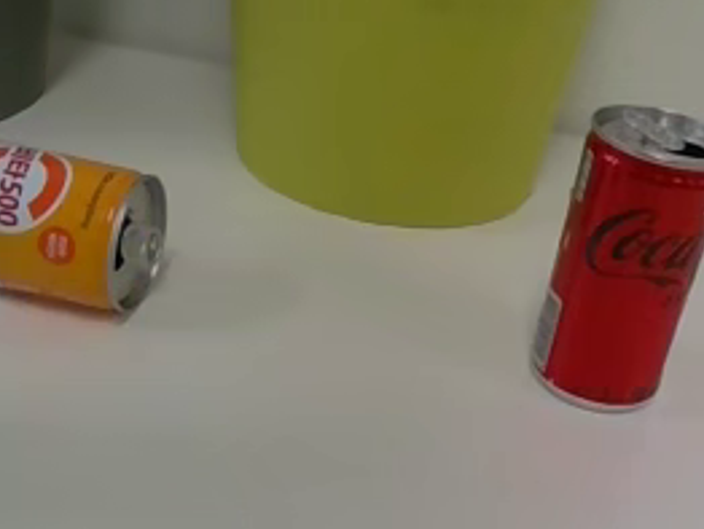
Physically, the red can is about 112 millimetres in length.
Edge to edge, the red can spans 48 millimetres.
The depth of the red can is 364 millimetres.
